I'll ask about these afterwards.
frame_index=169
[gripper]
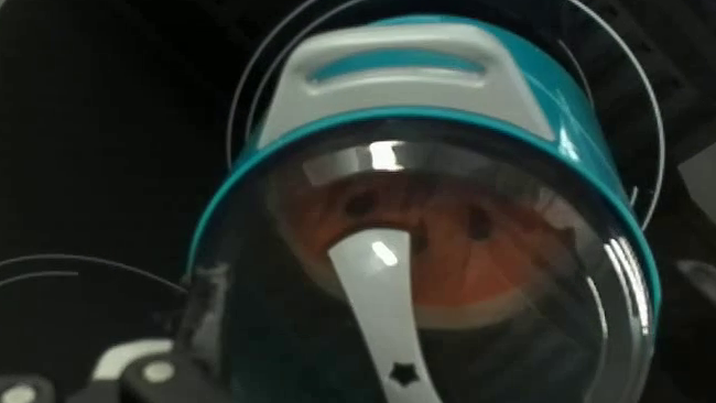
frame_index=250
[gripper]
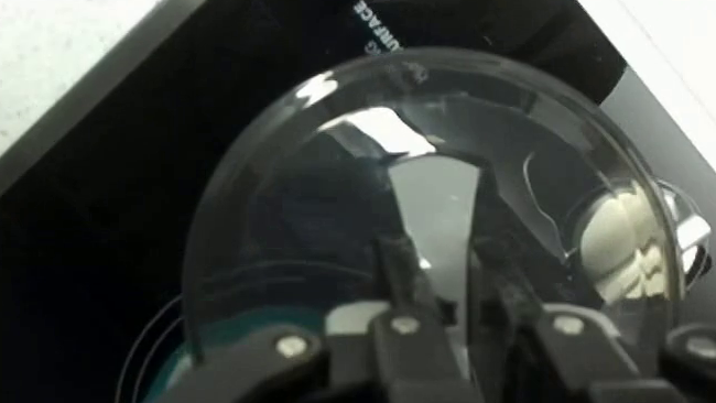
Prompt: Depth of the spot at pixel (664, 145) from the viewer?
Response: 27.2 centimetres

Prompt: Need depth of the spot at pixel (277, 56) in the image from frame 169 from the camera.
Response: 25.8 centimetres

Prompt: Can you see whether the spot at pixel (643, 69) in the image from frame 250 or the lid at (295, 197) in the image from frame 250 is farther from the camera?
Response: the spot at pixel (643, 69) in the image from frame 250

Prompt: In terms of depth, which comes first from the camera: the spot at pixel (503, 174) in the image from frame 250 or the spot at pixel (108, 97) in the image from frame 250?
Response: the spot at pixel (503, 174) in the image from frame 250

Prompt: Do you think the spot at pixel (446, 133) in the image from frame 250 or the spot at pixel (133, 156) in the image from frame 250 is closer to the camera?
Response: the spot at pixel (446, 133) in the image from frame 250

